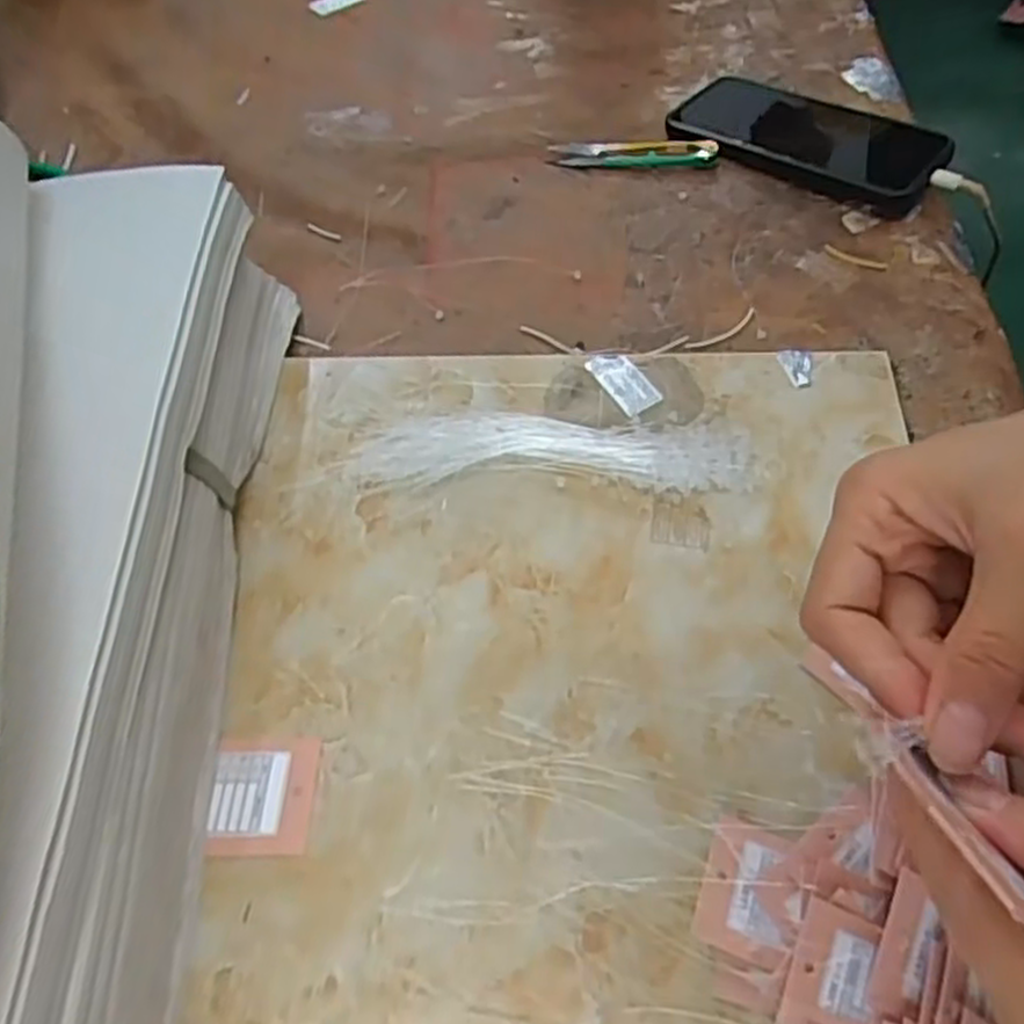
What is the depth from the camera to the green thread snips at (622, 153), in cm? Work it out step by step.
Edges: (548, 157), (718, 154)
Physical span across the view ~ 10.4 cm
Apparent span = sqrt((718 - 548)**2 + (157 - 154)**2) = 170 px
Focal length ~ 880 px
Distance from the camera = focal length * physical span / apparent span = 880 * 10.4 / 170 = 53.8 cm
